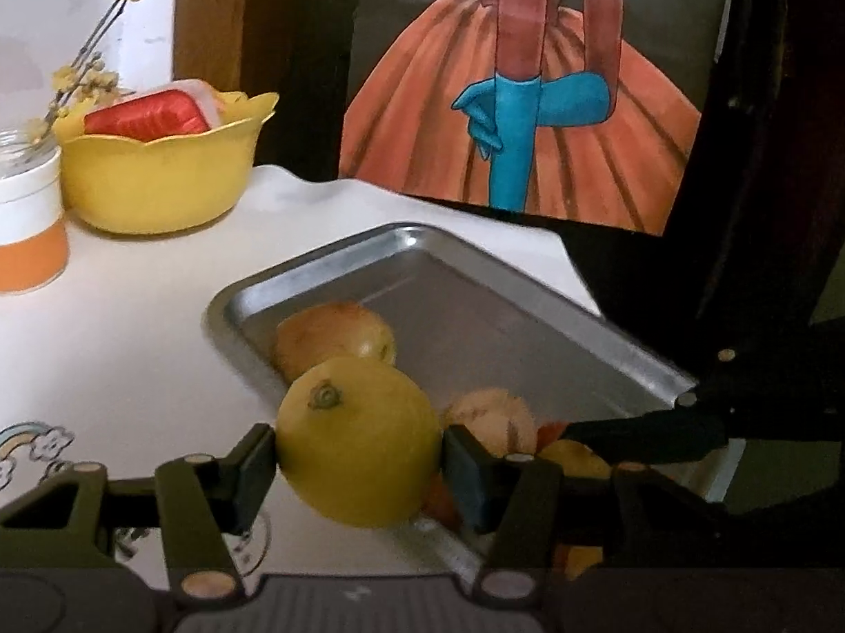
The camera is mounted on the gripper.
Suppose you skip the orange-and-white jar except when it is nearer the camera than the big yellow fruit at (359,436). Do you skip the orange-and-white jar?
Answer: Yes
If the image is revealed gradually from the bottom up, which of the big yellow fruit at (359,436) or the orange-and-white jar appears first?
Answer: The big yellow fruit
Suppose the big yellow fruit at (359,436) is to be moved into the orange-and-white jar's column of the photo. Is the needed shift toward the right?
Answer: No
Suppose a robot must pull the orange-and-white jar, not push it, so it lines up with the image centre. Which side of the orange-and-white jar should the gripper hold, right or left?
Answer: Right
